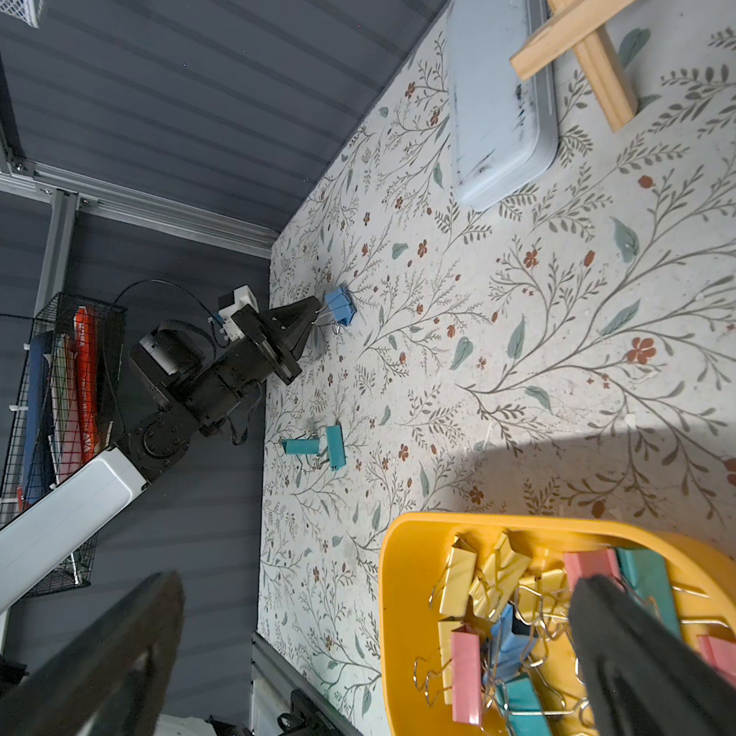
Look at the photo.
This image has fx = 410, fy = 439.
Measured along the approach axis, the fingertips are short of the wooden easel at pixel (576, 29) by 0.20 metres.
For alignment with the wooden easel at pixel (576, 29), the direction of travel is right.
